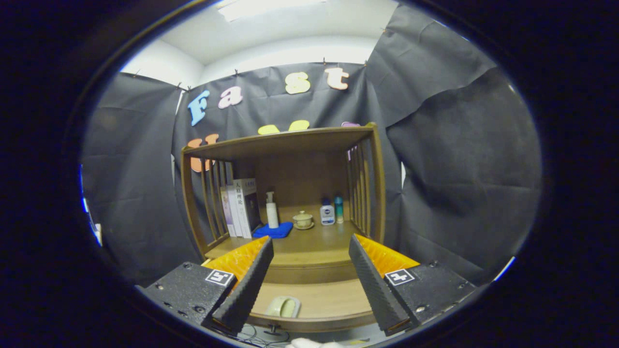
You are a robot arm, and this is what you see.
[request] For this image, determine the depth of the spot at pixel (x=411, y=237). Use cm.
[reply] 73.4 centimetres
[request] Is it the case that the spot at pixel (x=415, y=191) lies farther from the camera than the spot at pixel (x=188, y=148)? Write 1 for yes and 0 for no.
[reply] 1
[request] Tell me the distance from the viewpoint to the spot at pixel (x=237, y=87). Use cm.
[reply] 95.8 centimetres
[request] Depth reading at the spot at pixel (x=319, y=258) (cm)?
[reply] 36.9 centimetres
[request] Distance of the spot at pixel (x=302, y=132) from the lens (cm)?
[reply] 33.2 centimetres
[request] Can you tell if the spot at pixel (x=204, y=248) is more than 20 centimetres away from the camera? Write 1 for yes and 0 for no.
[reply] 1
